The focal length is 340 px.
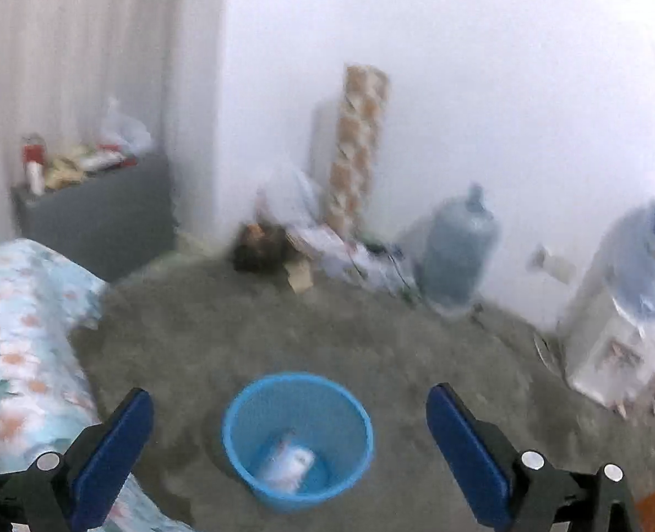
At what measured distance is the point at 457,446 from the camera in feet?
0.274

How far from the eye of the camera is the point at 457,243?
115.0cm

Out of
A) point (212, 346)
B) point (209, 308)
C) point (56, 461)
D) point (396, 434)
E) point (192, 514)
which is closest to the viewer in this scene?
point (56, 461)

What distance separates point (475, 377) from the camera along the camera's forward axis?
3.220ft

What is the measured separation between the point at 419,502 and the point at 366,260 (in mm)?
879

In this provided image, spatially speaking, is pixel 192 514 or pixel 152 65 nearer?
pixel 192 514

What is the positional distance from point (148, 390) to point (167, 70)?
49.69 inches

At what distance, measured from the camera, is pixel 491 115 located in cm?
109.9

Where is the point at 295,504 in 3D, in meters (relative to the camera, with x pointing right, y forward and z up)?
(-0.042, 0.454, -0.389)

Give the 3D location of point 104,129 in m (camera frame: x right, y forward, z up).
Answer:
(-0.835, 1.027, 0.557)

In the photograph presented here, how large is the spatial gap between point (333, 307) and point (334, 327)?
0.104m

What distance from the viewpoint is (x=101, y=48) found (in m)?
0.900

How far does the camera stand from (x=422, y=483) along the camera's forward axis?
653 millimetres

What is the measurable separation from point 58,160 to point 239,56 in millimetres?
745

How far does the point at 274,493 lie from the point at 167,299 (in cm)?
83.7

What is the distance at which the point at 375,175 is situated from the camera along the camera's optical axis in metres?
1.462

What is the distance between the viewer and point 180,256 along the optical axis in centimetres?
130.5

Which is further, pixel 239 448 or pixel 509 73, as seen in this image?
pixel 509 73

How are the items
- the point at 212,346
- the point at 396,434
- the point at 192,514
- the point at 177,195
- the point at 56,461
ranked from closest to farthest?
the point at 56,461, the point at 192,514, the point at 396,434, the point at 212,346, the point at 177,195

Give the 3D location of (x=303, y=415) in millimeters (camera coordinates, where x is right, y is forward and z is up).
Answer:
(-45, 650, -306)

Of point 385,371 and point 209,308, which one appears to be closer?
point 385,371

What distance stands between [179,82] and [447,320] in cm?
140.8

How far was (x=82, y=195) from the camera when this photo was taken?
2.776 feet
